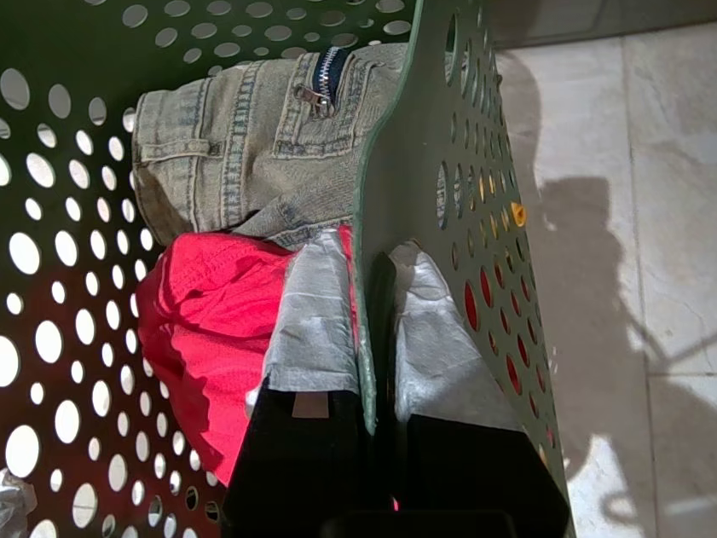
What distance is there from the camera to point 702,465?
59.9cm

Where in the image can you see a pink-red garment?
(201, 326)

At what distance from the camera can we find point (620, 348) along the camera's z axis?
611 mm

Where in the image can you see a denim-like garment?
[252, 154]

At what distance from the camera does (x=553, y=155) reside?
2.003 ft

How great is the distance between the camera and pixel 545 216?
24.27 inches

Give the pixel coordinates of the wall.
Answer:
(397, 172)

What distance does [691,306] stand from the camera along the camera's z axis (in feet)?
1.936
